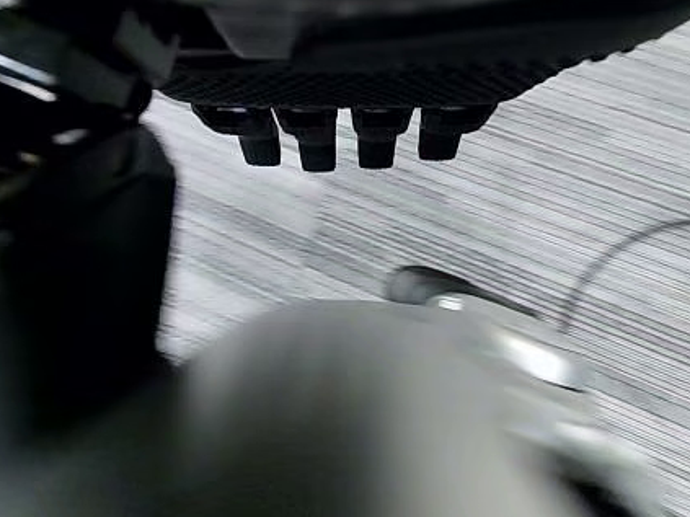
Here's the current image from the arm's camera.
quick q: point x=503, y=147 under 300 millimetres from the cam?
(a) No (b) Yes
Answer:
(a)
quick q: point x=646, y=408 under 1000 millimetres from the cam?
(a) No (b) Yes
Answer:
(b)
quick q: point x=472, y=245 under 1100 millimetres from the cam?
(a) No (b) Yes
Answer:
(b)
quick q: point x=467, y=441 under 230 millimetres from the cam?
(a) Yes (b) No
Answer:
(a)
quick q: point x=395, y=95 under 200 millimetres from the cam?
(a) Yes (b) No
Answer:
(a)
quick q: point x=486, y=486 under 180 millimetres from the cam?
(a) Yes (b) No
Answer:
(a)
